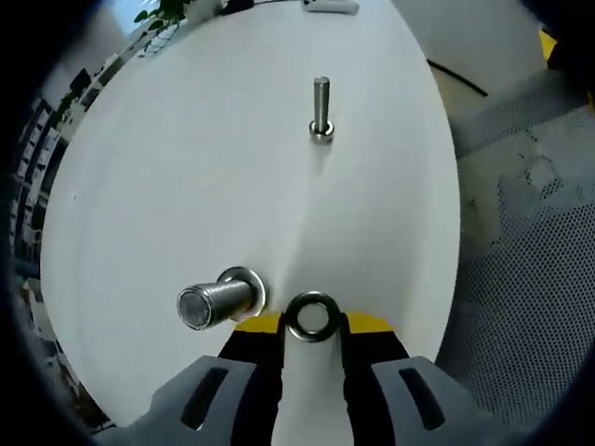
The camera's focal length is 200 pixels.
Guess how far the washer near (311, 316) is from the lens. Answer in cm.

~12.6 centimetres.

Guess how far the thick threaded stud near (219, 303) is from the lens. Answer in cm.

~7.3 centimetres.

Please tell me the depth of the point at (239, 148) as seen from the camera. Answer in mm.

~156 millimetres.

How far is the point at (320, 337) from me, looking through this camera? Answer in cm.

~12.0 centimetres.

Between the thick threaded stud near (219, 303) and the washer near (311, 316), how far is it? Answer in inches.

~2.8 inches.

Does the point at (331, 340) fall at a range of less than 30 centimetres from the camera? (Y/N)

Y.

